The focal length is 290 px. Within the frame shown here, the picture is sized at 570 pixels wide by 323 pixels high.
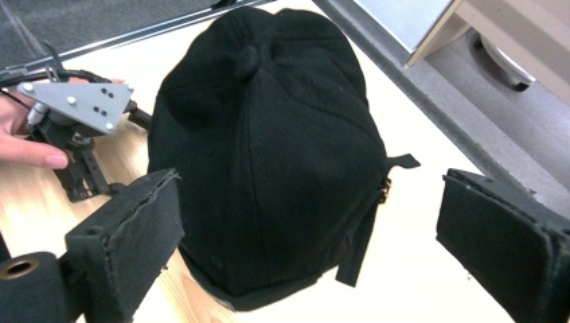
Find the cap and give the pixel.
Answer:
(269, 150)

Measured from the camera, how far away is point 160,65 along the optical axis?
0.45 metres

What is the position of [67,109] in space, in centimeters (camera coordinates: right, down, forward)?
(-17.9, -4.3, 24.0)

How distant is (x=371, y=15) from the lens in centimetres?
149.9

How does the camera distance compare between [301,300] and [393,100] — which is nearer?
[301,300]

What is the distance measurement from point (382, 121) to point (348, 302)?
0.29 meters

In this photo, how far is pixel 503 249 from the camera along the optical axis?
69 mm

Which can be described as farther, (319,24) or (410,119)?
(410,119)

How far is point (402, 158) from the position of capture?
46.6 cm

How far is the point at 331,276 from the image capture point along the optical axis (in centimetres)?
36.0

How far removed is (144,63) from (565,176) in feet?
6.05

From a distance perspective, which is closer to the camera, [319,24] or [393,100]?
[319,24]

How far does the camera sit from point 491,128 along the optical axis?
1.44m

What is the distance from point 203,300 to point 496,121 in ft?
5.49

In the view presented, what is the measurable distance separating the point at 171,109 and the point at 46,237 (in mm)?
250

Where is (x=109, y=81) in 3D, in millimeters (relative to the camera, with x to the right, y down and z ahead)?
(-173, -79, 287)

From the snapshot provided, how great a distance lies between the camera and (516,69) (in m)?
1.52

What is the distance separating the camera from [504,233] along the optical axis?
0.07m
